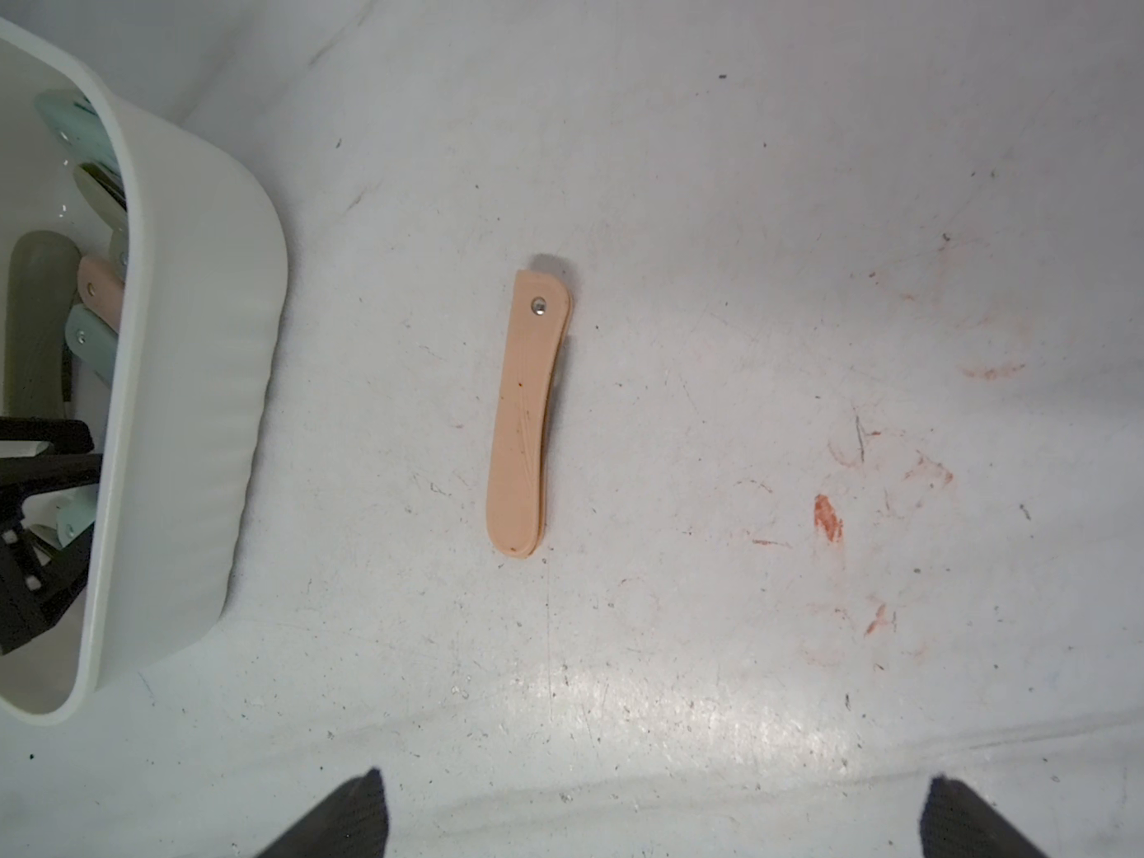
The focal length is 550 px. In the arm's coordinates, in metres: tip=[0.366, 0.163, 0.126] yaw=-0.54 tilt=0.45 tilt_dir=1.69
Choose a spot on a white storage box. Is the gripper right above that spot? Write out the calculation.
White storage box: at (185, 427)
Going straight down, the gripper lands at: (743, 612)
Error right in the image ≈ -0.207 m
Error up in the image ≈ 0.060 m
Image right, in the arm's axes = (cos(yaw), sin(yaw)) = (cos(-0.54), sin(-0.54)) = (0.858, -0.514)
Image up, in the arm's axes = (-sin(yaw), cos(yaw)) = (0.514, 0.858)
Move = error right × image right + error up × image up = -0.207 × (0.858, -0.514) + 0.060 × (0.514, 0.858) = (-0.147, 0.158) m
Target = tip + move = (0.366, 0.163) + (-0.147, 0.158) = (0.219, 0.321) m
Length of the move = √((-0.147)² + 0.158²) = 0.216 m
Lined up (within 0.02 m)? 0.216 ≥ 0.02, so no
